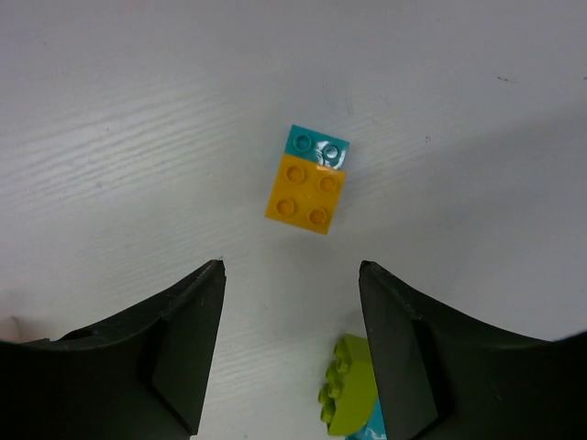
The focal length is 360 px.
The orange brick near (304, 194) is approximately 3.1 centimetres in width.
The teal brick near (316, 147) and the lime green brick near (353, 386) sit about 12.8 centimetres from each other.
